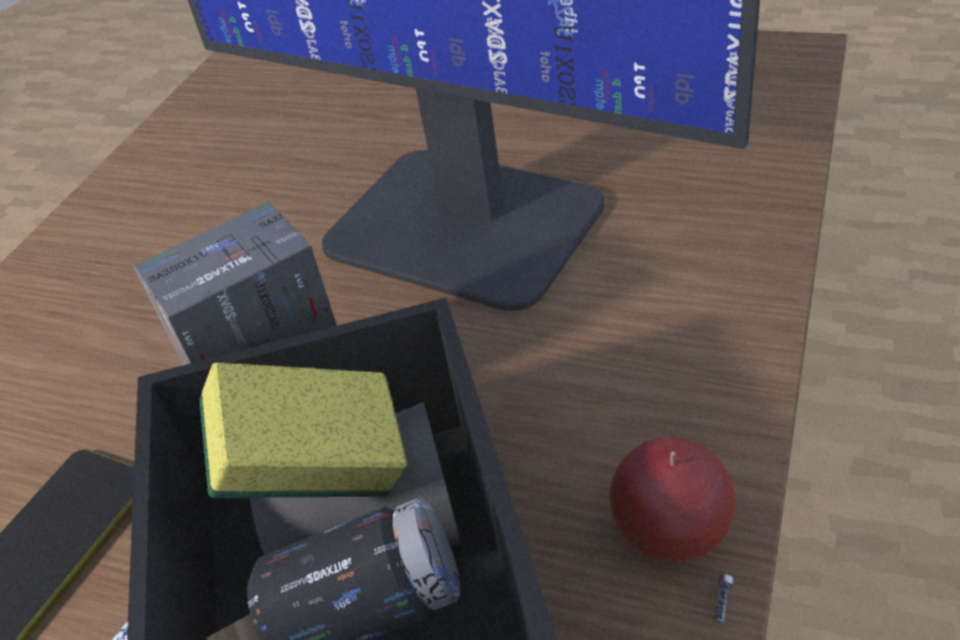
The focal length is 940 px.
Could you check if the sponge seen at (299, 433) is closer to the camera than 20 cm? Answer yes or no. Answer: No.
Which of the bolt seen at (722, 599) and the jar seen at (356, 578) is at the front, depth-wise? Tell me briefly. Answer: Looks like the jar.
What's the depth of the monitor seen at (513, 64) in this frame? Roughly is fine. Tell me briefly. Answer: Roughly 70 cm.
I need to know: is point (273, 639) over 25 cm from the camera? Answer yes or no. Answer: Yes.
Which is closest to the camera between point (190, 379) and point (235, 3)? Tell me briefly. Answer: Point (190, 379), I think.
